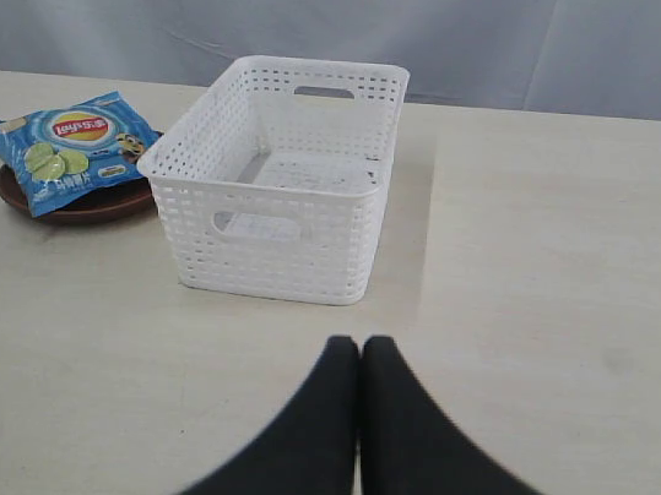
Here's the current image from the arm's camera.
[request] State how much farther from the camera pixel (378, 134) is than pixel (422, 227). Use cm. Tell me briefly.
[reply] Roughly 7.0 centimetres.
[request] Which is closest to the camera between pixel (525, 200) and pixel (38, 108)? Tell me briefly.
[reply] Pixel (525, 200) is in front.
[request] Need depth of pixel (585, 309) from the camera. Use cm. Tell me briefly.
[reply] I'd estimate 38.9 centimetres.
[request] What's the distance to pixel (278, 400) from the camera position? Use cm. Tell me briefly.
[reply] Looks like 32.8 centimetres.
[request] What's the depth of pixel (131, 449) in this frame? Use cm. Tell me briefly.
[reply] The camera is 30.8 centimetres from pixel (131, 449).
